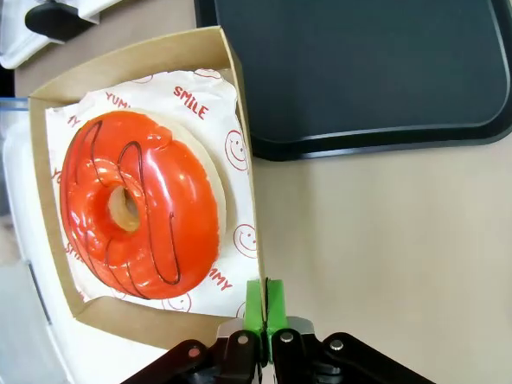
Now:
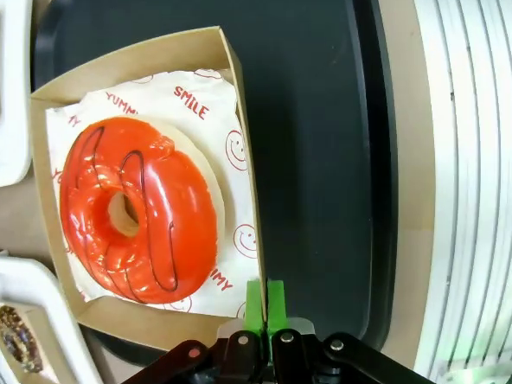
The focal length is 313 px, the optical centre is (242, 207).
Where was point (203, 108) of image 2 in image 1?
moved
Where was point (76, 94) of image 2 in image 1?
moved
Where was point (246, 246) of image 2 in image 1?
moved
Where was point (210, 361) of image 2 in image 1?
on the gripper
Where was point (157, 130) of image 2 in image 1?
moved
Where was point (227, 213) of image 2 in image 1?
moved
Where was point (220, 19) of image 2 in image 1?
out of view
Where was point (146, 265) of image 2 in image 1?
moved
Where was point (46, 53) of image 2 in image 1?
out of view
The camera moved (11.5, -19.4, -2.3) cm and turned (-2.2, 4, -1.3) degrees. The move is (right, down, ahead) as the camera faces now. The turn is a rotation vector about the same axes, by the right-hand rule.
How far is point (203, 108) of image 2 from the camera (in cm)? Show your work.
Same point in image 1: it moved, so can't triangulate
Estimated depth: about 12.5 cm
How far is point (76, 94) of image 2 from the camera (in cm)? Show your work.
Same point in image 1: it moved, so can't triangulate
Estimated depth: about 14.5 cm
